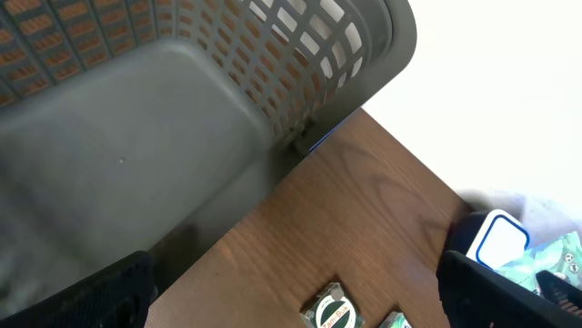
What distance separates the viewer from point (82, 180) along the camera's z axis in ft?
1.066

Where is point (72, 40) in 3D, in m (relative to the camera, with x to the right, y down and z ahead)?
(-0.225, -0.126, 0.297)

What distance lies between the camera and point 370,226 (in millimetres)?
474

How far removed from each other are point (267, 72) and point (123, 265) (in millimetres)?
313

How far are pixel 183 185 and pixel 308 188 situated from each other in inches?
7.33

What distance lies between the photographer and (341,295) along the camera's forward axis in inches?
15.54

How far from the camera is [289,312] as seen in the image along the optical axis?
15.34 inches

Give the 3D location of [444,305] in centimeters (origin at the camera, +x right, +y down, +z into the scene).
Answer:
(4.7, 4.4, 9.0)

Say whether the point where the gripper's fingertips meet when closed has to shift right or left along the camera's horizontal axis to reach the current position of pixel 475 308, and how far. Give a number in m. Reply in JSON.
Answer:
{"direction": "right", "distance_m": 0.047}

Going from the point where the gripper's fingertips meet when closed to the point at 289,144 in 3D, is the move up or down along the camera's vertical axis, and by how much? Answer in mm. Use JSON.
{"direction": "up", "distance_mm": 44}

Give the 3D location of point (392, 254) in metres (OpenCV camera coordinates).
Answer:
(0.158, 0.143, 0.470)

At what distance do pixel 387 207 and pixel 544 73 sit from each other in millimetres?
272

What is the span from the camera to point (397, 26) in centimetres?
21.1

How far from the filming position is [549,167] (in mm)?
419

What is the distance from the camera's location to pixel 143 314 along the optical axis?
93 millimetres

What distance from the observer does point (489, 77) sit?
38.6 cm

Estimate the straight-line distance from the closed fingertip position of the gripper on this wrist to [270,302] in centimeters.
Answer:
32.8

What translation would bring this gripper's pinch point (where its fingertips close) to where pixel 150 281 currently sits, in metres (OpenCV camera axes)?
(-0.046, 0.005, 0.002)

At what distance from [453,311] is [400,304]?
0.416 m

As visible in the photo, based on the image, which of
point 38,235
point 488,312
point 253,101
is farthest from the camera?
point 253,101

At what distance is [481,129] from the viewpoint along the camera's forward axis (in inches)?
17.49

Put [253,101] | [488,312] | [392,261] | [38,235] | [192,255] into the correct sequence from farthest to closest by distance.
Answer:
[392,261] > [253,101] > [38,235] > [192,255] > [488,312]

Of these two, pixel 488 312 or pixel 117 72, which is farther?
pixel 117 72

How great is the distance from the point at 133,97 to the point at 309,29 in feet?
0.779

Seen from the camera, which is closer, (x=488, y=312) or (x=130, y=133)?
(x=488, y=312)

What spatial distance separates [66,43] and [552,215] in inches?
27.53

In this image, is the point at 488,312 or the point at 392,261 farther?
the point at 392,261
